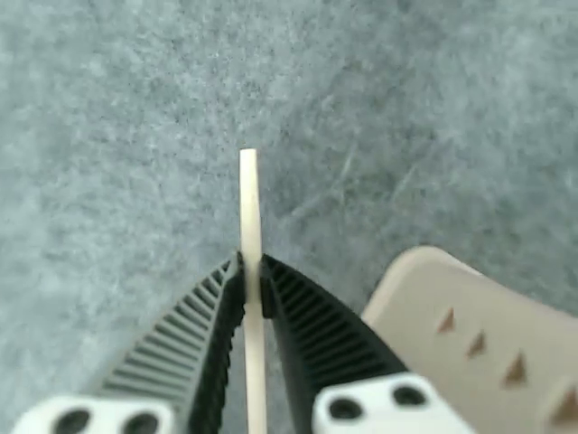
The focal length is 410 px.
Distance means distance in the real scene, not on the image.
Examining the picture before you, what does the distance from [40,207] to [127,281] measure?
0.046m

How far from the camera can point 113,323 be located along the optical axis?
0.180 m

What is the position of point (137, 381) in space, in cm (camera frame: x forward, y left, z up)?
(8.4, 2.9, -3.4)

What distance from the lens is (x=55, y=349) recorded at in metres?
0.178

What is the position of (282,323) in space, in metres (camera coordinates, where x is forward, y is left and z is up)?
(0.103, 0.000, -0.027)

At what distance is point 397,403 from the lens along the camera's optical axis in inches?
2.90

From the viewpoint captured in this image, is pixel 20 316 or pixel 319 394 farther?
pixel 20 316

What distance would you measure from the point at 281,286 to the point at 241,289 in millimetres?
17

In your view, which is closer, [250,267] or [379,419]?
[379,419]

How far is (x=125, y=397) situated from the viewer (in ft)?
0.261

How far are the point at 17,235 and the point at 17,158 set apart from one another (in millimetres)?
31

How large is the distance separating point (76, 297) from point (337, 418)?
143mm

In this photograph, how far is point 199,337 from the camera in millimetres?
96

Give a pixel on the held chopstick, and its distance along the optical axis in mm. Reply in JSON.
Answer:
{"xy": [248, 203], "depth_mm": 143}

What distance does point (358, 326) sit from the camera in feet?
0.319

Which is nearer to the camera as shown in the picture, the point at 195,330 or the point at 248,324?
the point at 195,330

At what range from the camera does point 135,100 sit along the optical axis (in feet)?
0.532

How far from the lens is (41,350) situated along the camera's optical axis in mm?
178
